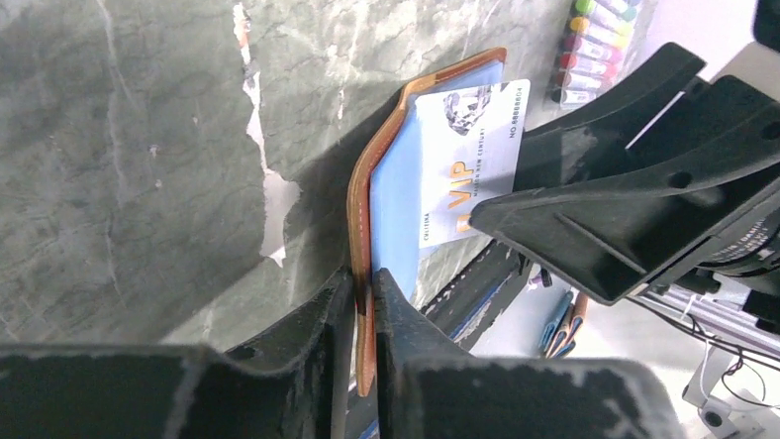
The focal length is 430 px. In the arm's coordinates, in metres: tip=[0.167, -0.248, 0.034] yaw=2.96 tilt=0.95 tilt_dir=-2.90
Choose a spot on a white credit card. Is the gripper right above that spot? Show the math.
White credit card: at (470, 119)
Going straight down, the gripper lands at: (302, 242)
Gap right in the image: about 0.079 m
Gap up in the image: about 0.035 m
Image right, in the arm's axes = (cos(yaw), sin(yaw)) = (cos(2.96), sin(2.96)) = (-0.984, 0.181)
Image up, in the arm's axes = (-sin(yaw), cos(yaw)) = (-0.181, -0.984)
Move = gap right * image right + gap up * image up = 0.079 * (-0.984, 0.181) + 0.035 * (-0.181, -0.984) = (-0.084, -0.020) m
Goal = tip + move = (0.167, -0.248) + (-0.084, -0.020) = (0.083, -0.268) m
Distance to move = sqrt((-0.084)^2 + (-0.020)^2) = 0.086 m
Lined up (within 0.02 m)? 0.086 >= 0.02, so no
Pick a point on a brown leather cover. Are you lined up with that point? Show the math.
Brown leather cover: at (494, 54)
Going straight down, the gripper lands at: (302, 242)
Gap right in the image: about 0.132 m
Gap up in the image: about 0.053 m
Image right, in the arm's axes = (cos(yaw), sin(yaw)) = (cos(2.96), sin(2.96)) = (-0.984, 0.181)
Image up, in the arm's axes = (-sin(yaw), cos(yaw)) = (-0.181, -0.984)
Move = gap right * image right + gap up * image up = 0.132 * (-0.984, 0.181) + 0.053 * (-0.181, -0.984) = (-0.139, -0.028) m
Goal = tip + move = (0.167, -0.248) + (-0.139, -0.028) = (0.028, -0.276) m
Distance to move = sqrt((-0.139)^2 + (-0.028)^2) = 0.142 m
Lined up (within 0.02 m)? 0.142 >= 0.02, so no
